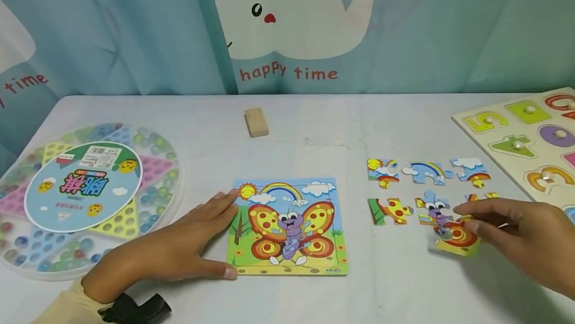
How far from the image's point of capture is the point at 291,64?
0.572 meters

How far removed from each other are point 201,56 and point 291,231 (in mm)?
356

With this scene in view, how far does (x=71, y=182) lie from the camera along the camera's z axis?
0.478 metres

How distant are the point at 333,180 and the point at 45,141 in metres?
0.485

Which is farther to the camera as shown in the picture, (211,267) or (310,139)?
(310,139)

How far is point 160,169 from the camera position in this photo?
497 mm

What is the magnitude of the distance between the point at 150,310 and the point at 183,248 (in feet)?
0.252

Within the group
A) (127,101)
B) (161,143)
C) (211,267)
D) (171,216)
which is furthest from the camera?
(127,101)

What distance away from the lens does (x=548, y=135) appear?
1.781ft

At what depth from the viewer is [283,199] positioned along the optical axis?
1.581 feet

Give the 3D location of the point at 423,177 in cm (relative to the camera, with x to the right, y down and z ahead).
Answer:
(19.3, 2.4, 50.4)

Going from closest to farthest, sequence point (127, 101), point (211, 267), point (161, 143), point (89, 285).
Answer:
point (89, 285) < point (211, 267) < point (161, 143) < point (127, 101)

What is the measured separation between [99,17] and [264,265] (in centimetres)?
47.5

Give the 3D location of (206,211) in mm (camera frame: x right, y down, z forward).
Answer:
(-105, 71, 434)

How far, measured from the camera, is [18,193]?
47.1 cm

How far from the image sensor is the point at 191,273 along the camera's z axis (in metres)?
0.377

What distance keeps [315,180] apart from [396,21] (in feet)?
0.909

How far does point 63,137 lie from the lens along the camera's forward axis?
54.6cm

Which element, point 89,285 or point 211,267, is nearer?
point 89,285

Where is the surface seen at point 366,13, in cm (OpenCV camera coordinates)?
(10.9, -22.9, 46.8)

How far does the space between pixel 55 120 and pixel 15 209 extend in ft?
0.673

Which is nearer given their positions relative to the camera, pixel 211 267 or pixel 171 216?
pixel 211 267

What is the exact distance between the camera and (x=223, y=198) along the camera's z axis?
46.4 centimetres
